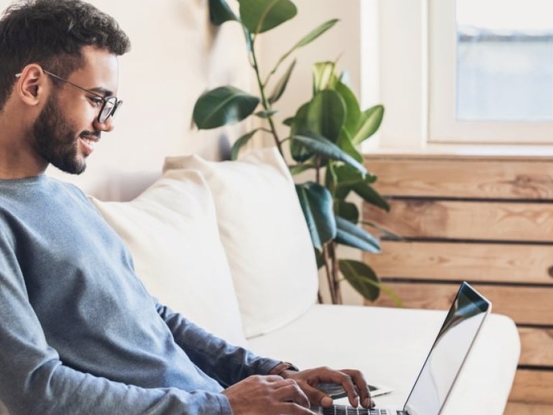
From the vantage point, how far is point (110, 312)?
135 cm

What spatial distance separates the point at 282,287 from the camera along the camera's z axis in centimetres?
232

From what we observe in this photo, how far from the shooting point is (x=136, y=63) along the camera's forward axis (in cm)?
222

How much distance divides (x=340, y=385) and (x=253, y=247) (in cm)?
71

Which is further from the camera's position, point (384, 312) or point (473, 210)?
point (473, 210)

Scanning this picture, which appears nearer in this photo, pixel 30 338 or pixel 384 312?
pixel 30 338

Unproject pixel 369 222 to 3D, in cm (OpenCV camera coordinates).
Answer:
(29, 5, 314)

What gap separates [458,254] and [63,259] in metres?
1.97

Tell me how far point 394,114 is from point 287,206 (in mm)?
1031

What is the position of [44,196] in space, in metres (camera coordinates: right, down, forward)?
(-0.30, -0.01, 1.33)

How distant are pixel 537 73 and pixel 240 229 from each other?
1.54 metres

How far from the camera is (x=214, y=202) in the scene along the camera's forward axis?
2.21 meters

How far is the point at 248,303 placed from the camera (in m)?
2.22

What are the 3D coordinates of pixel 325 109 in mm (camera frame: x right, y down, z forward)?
(129, -258, 2714)

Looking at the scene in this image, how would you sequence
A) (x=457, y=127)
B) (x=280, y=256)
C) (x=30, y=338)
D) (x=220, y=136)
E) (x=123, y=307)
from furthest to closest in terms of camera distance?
1. (x=457, y=127)
2. (x=220, y=136)
3. (x=280, y=256)
4. (x=123, y=307)
5. (x=30, y=338)

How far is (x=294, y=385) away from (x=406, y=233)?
1.80 meters

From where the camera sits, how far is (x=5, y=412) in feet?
4.13

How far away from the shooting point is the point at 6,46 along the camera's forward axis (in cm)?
131

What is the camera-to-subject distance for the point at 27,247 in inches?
49.1

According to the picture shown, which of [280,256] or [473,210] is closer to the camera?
[280,256]

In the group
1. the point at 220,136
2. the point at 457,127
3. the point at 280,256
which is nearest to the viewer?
the point at 280,256

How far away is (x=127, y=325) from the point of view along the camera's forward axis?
1.39 meters

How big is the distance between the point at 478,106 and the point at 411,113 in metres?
0.23
